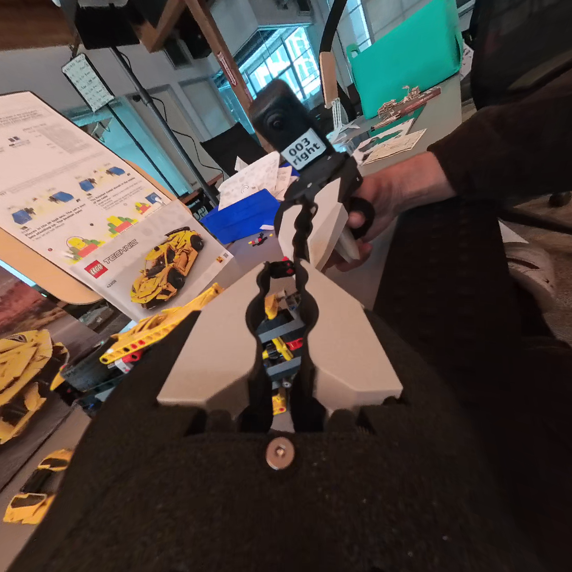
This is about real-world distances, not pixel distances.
the spot at (x=181, y=82) → the spot at (x=256, y=423) length - 244.9 inches
depth reading for the spot at (x=151, y=328) - 7.5 inches
the spot at (x=0, y=314) observed depth - 15.2 inches
depth to the spot at (x=181, y=82) - 179.5 inches
